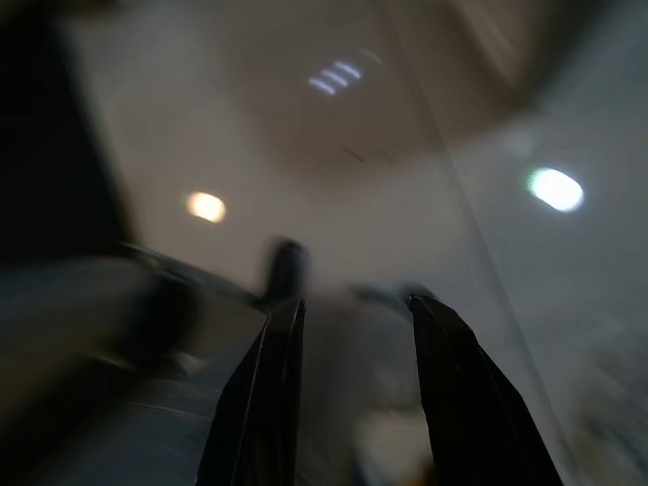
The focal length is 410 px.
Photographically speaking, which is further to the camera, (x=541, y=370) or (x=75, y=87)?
(x=75, y=87)

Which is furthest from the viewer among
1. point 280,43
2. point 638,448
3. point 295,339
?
point 280,43

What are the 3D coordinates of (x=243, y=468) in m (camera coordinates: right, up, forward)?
(-0.013, -0.038, 0.066)

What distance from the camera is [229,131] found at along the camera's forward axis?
2.491 feet

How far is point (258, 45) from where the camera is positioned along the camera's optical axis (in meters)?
0.769

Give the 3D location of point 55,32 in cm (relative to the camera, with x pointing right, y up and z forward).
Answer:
(-55.3, 41.7, 85.8)

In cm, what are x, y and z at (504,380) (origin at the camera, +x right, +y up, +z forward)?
(3.7, -2.9, 8.1)

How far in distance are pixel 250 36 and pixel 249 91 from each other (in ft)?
0.345

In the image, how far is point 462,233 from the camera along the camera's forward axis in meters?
0.587

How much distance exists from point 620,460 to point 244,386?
621 millimetres

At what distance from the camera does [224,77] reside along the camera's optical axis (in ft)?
2.528

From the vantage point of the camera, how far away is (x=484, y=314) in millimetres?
574

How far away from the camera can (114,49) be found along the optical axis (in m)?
0.814

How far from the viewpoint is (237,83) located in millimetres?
768

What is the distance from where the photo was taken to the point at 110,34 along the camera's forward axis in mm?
817

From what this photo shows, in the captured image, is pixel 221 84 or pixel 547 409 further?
pixel 221 84

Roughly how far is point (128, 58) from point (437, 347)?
2.953 feet

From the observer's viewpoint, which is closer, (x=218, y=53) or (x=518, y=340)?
(x=518, y=340)

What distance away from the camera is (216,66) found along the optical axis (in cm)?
77.3

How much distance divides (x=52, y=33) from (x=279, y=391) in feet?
3.470

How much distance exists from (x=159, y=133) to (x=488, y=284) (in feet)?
2.094

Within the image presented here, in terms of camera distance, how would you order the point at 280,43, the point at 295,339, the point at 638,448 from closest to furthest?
the point at 295,339
the point at 638,448
the point at 280,43

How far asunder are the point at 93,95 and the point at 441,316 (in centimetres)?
92.6
